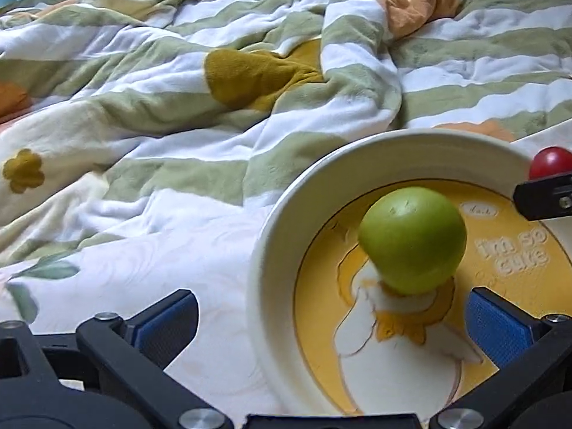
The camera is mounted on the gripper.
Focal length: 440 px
The green round fruit measures 1.9 in across.
The z-distance from the camera to the green round fruit is 7.7 in.
In this image, the depth of the cream plate is roughly 8.3 in.
